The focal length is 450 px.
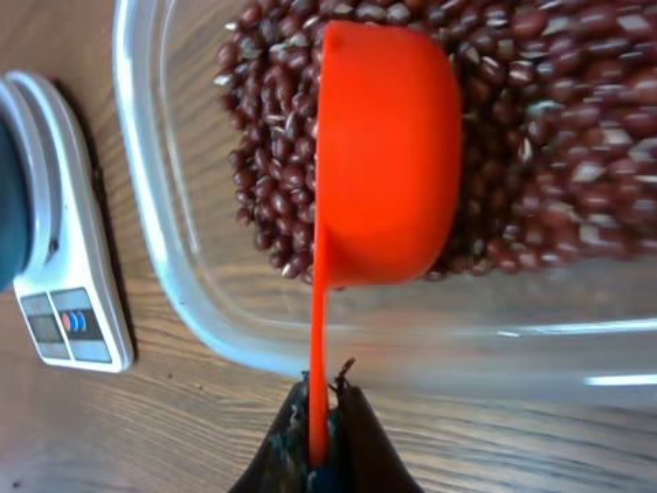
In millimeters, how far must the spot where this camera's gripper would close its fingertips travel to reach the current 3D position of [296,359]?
115

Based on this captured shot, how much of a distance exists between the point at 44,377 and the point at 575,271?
48.9 cm

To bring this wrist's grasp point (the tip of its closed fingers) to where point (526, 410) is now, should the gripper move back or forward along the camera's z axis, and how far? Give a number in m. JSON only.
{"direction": "forward", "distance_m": 0.048}

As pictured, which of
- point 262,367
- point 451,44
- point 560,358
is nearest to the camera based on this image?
point 451,44

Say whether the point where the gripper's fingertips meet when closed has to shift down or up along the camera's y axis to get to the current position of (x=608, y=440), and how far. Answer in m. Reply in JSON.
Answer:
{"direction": "down", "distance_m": 0.023}

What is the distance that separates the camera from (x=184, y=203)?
0.247 m

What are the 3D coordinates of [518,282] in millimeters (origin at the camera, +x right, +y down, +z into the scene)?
(60, 11, 139)

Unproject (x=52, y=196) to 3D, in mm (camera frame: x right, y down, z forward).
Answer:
(-178, -32, 289)

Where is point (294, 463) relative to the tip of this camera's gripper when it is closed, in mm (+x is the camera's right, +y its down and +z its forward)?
(-7, -4, -33)

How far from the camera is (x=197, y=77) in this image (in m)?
0.225

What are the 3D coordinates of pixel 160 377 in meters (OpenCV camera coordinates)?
(-0.110, 0.086, 0.293)

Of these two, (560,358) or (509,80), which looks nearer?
(509,80)

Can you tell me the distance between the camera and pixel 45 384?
0.443 metres

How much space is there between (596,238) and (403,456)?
12.2 centimetres

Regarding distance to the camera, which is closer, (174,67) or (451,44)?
(451,44)

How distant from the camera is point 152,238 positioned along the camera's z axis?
26.2 centimetres

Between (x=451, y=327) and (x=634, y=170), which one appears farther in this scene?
(x=451, y=327)

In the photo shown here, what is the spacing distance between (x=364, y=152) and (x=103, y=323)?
267mm

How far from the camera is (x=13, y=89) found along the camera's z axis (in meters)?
0.289

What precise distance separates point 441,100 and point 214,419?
232 millimetres

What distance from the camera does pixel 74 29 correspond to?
11.80 inches

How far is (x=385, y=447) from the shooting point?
6.6 cm

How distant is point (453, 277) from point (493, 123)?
6.0 centimetres

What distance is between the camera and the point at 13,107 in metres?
0.281

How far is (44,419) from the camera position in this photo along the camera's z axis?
463mm

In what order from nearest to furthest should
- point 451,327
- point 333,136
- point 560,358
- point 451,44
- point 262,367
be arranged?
1. point 333,136
2. point 451,44
3. point 560,358
4. point 451,327
5. point 262,367
